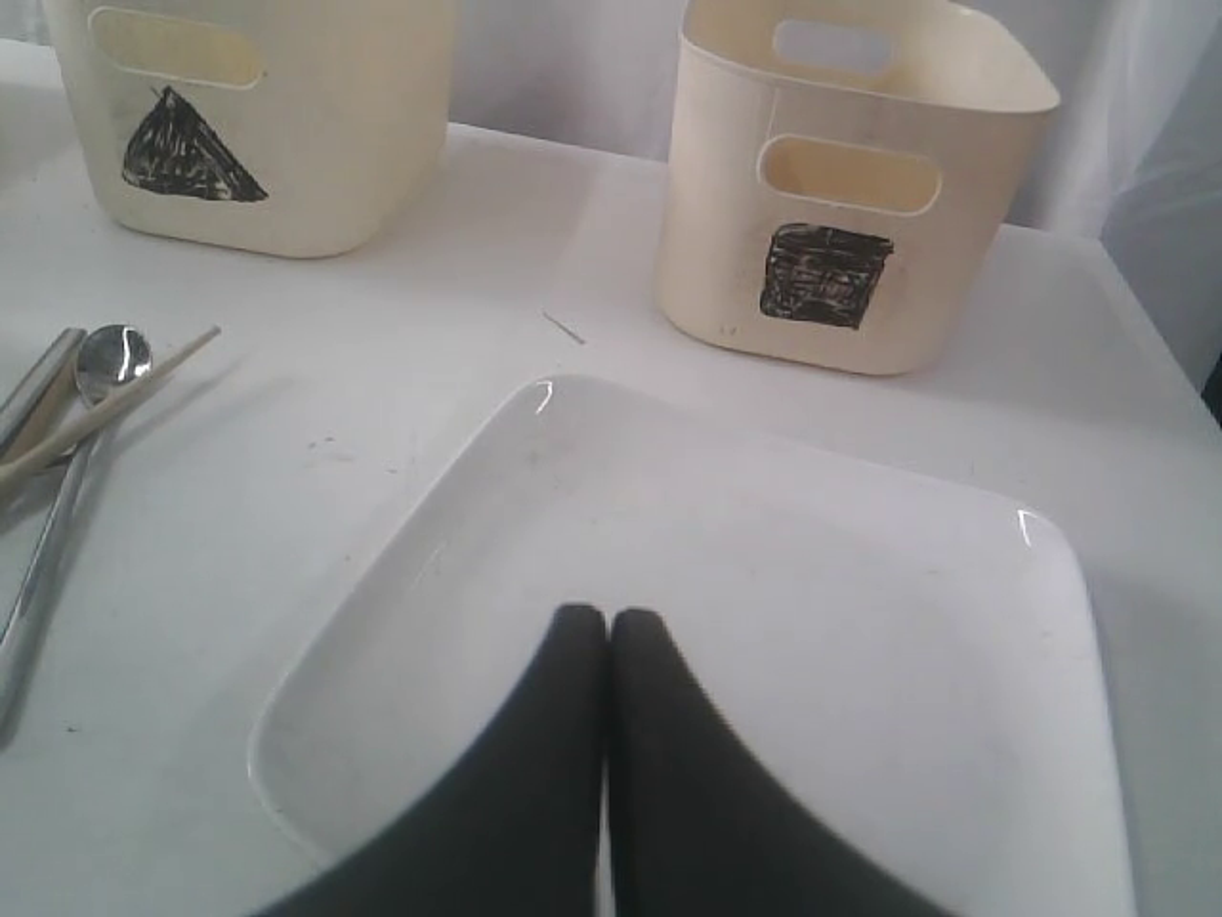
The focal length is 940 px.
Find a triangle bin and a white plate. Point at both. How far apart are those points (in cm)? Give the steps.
Triangle bin: at (270, 115), depth: about 47.5 cm
White plate: at (802, 575), depth: about 37.0 cm
Offset across the image: about 32.5 cm
Depth offset = 47.5 - 37.0 = 10.5 cm
Distance = sqrt(offset across the image^2 + depth offset^2) = sqrt(32.5^2 + 10.5^2) = 34.2 cm
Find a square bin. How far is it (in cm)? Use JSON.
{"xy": [841, 191], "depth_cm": 45.4}
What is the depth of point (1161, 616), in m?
0.372
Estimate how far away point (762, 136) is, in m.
0.418
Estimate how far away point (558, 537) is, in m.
0.374
